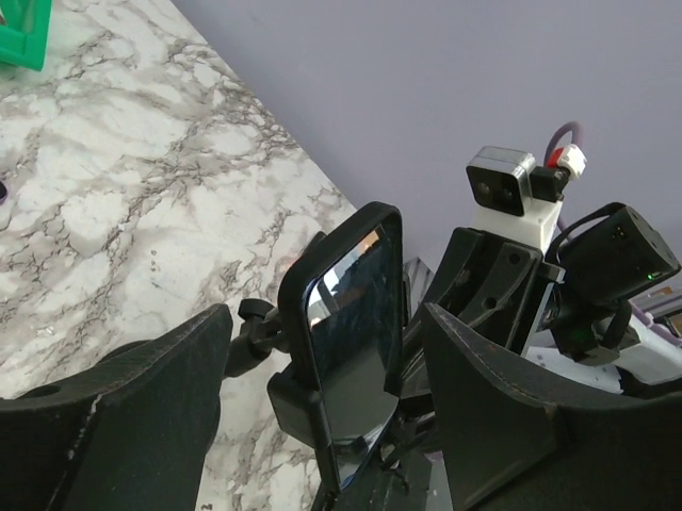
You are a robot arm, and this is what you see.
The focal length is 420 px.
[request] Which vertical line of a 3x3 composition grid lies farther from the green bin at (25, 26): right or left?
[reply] right
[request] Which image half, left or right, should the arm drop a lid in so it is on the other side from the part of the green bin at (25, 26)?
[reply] right
